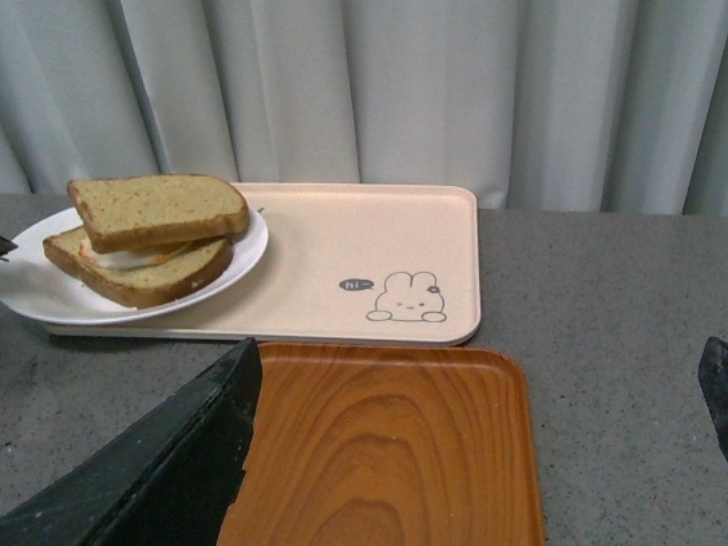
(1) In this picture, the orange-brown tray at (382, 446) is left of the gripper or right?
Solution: Aligning the TCP with the orange-brown tray at (382, 446) requires a shift to the left.
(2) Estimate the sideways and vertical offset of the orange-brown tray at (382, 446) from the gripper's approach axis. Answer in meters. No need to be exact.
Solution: In gripper coordinates, pointing the fingers straight at the orange-brown tray at (382, 446) calls for a shift of 0.04 meters left and 0.23 meters down.
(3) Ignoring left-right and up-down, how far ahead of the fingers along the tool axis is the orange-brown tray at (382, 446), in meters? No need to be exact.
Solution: The along-axis distance from the fingertips to the orange-brown tray at (382, 446) works out to 0.16 meters.
